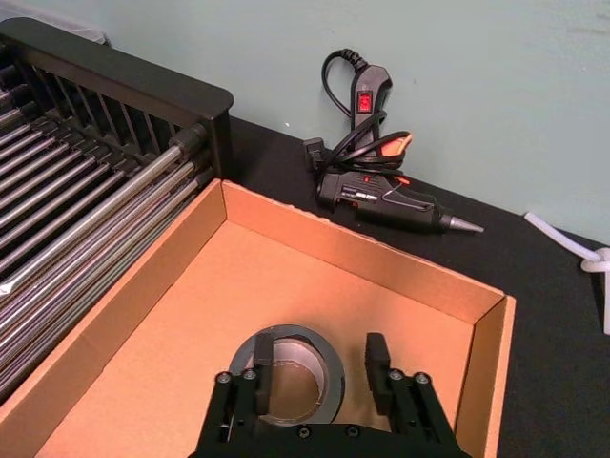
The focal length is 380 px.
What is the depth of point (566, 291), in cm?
25.9
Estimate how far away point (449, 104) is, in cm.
26.3
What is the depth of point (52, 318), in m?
0.182
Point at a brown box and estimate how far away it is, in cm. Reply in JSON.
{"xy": [343, 250], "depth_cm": 24.9}
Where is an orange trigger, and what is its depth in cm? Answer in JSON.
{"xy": [395, 146], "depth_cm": 26.8}
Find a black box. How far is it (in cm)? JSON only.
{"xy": [134, 75], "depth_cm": 24.8}
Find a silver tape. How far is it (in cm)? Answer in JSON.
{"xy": [287, 381], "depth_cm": 21.3}
